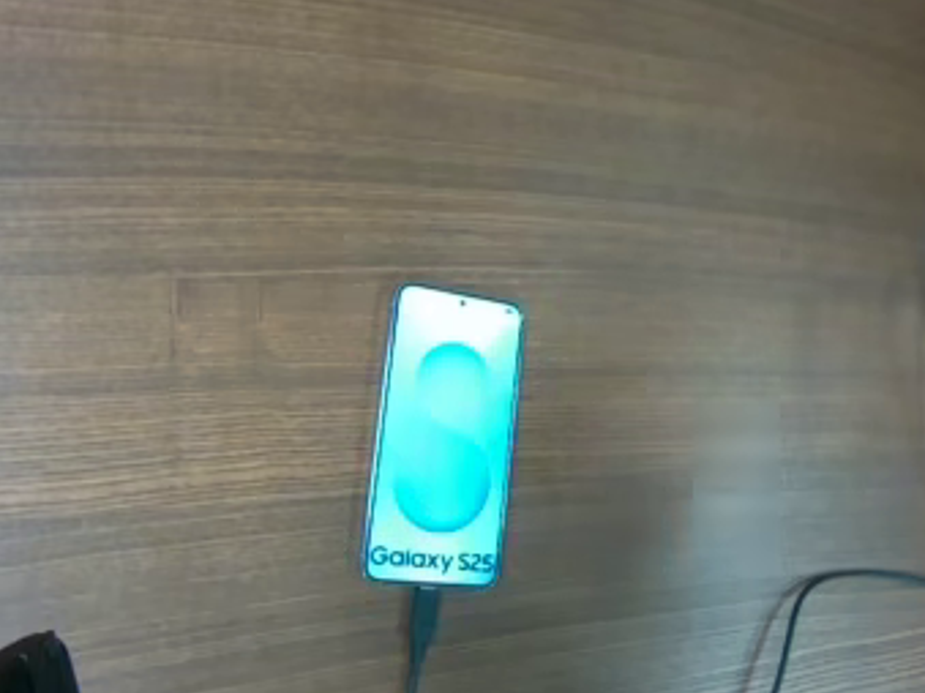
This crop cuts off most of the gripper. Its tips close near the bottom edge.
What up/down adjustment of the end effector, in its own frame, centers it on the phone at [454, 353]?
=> Down: 11.6 cm.
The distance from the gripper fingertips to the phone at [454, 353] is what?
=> Around 35.5 cm.
